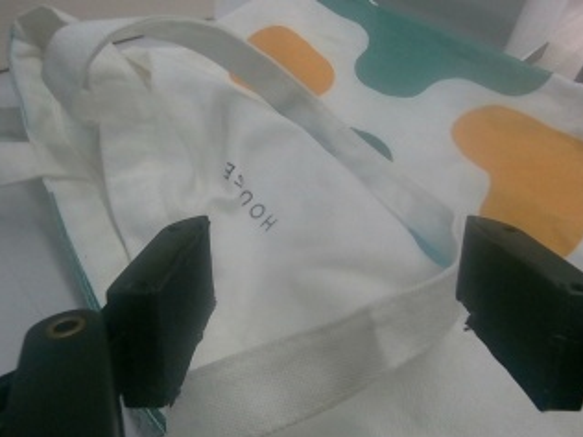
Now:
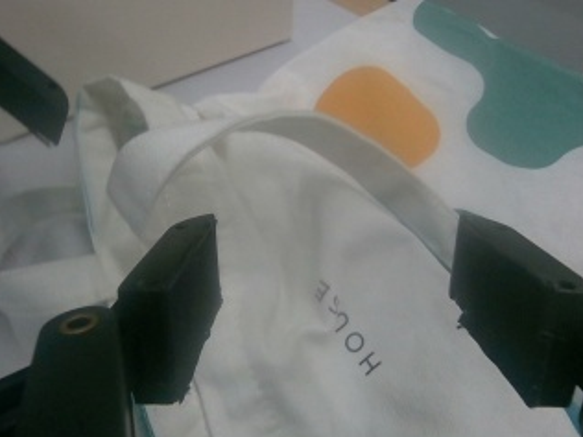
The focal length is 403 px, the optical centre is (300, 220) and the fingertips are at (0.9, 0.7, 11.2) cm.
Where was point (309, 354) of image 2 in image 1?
[218, 217]
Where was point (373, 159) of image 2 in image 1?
[270, 72]
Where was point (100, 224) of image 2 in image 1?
[36, 124]
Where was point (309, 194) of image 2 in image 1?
[219, 104]
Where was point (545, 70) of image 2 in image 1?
[413, 27]
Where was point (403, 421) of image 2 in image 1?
[294, 261]
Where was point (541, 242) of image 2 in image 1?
[411, 146]
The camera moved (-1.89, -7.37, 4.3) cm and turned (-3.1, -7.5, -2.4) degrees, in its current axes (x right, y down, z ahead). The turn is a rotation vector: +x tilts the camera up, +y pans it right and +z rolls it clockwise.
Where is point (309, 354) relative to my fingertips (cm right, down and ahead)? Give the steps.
Match in image 1: (218, 217)
Lens distortion: small
With the camera's turn undone = (218, 217) rotated by (3.1, 7.5, 2.4) degrees = (272, 193)
Disparity in y = 193 − 354 = -161 px
Pixels from centre = 193 − 220 = -27 px
Depth = (focal length × move down − pixels from centre × move ahead) ÷ disparity = (403 × (-7.37) − (-27) × 4.3) ÷ (-161) = (-2970.11 − (-116.1)) ÷ (-161) = -2854.01 ÷ (-161) = 17.7 cm
Right of the camera = (x − centre x) × depth ÷ focal length = (309 − 300) × 17.7 ÷ 403 = 0.4 cm
Down from the camera = (y − centre y) × depth ÷ focal length = (354 − 220) × 17.7 ÷ 403 = 5.9 cm
From the fingertips = (right, down, depth) − fingertips = (0.4, 5.9, 17.7) − (0.9, 0.7, 11.2) = (-0.5, 5.2, 6.5) cm
Would the fingertips close on that exact spot? no
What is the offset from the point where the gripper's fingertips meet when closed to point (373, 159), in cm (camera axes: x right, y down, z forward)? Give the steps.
Match in image 1: (270, 72)
Lens distortion: small
With the camera's turn undone = (270, 72) rotated by (3.1, 7.5, 2.4) degrees = (330, 47)
Disparity in y = 47 − 159 = -112 px
Pixels from centre = 47 − 220 = -173 px
Depth = (focal length × move down − pixels from centre × move ahead) ÷ disparity = (403 × (-7.37) − (-173) × 4.3) ÷ (-112) = (-2970.11 − (-743.9)) ÷ (-112) = -2226.21 ÷ (-112) = 19.9 cm
Right of the camera = (x − centre x) × depth ÷ focal length = (373 − 300) × 19.9 ÷ 403 = 3.6 cm
Down from the camera = (y − centre y) × depth ÷ focal length = (159 − 220) × 19.9 ÷ 403 = -3.0 cm
From the fingertips = (right, down, depth) − fingertips = (3.6, -3.0, 19.9) − (0.9, 0.7, 11.2) = (2.7, -3.7, 8.7) cm
Would the fingertips close on that exact spot? no
